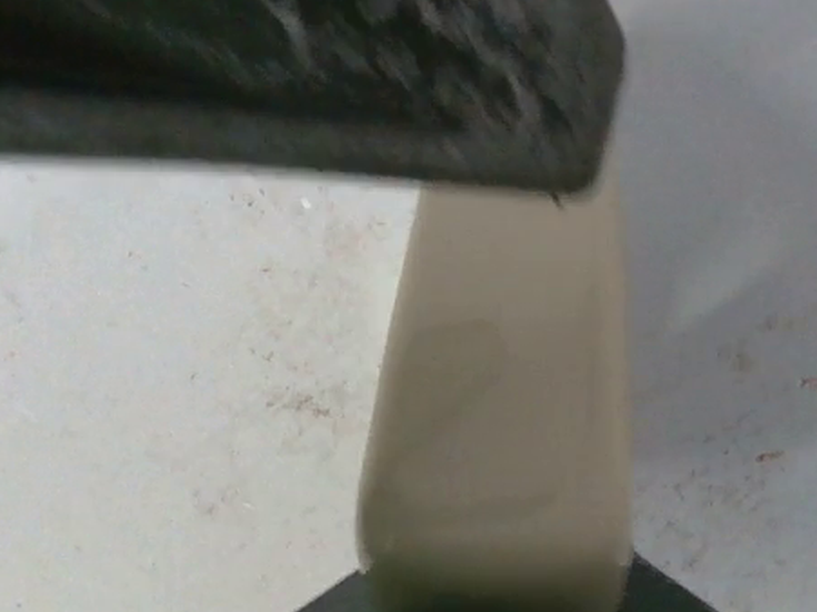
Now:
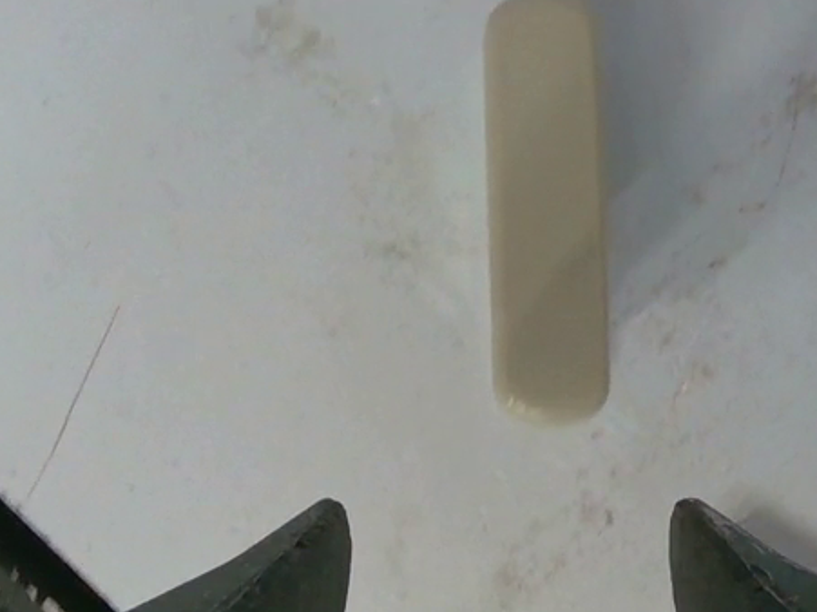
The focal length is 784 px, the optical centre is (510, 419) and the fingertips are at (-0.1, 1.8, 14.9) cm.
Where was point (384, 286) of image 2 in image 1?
[290, 453]
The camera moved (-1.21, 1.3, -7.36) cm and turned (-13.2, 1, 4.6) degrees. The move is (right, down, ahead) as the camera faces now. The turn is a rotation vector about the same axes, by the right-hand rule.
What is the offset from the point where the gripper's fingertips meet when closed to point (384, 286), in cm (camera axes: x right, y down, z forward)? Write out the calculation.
In image 1: (290, 453)
Lens distortion: small
Without the rotation = (290, 453) rotated by (13.2, -1, -4.6) degrees = (268, 289)
Parallax in x = 268 - 384 = -116 px
Pixels from centre = 268 - 510 = -242 px
Depth = (focal length × move right - pixels from centre × move ahead) / parallax = (784 × (-1.21) - (-242) × (-7.36)) / (-116) = (-948.64 - 1781.12) / (-116) = -2729.76 / (-116) = 23.5 cm
Right of the camera = (x - centre x) × depth / focal length = (384 - 510) × 23.5 / 784 = -3.8 cm
Down from the camera = (y - centre y) × depth / focal length = (286 - 419) × 23.5 / 784 = -4.0 cm
Offset = (right, down, depth) - fingertips = (-3.8, -4.0, 23.5) - (-0.1, 1.8, 14.9) = (-3.7, -5.8, 8.6) cm
If I closed now, would that point be between the fingertips? no
